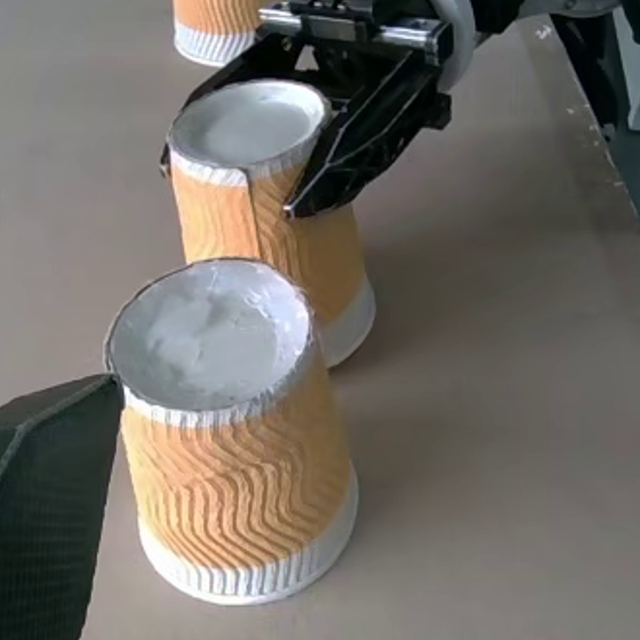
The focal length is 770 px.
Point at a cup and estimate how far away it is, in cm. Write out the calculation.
Pixel: (243, 474)
Endpoints: (127, 452), (337, 411)
Size in the image = √((337 - 127)² + (452 - 411)²) = 214 px
Physical size ≈ 5.4 cm
Distance = focal length × physical size / size in the image = 770 × 5.4 / 214 = 19.4 cm
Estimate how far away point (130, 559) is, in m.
0.237
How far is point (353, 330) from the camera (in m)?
0.278
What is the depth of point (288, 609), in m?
0.226
